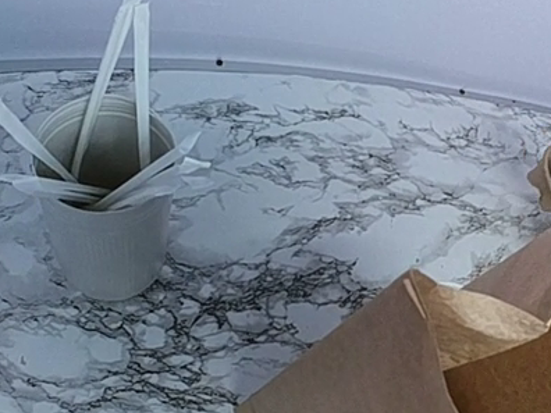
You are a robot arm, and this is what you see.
> Estimate the distance between the camera and the point at column 233, row 148. Reply in plain English.
About 54 cm.
> Find the distance between the point at column 146, row 174 and the camera. Reply in plain English.
Maybe 30 cm.
> What depth does the camera see the point at column 295, row 17 at? Reply in plain English.
I'd say 59 cm.
> Estimate the real-world distance between the point at column 146, row 174 and the point at column 295, row 17. Reply in plain English.
Best guess: 38 cm.
> Which is further off, the point at column 155, row 61 or the point at column 146, row 177? Reply in plain English.
The more distant is the point at column 155, row 61.
> At what distance from the camera does the point at column 516, row 188 appear? Reply in plain English.
It's about 64 cm away.
